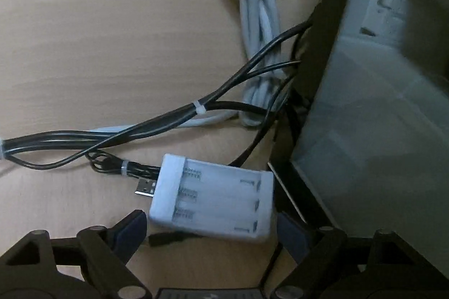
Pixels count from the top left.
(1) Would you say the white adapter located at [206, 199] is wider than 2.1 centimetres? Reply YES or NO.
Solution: YES
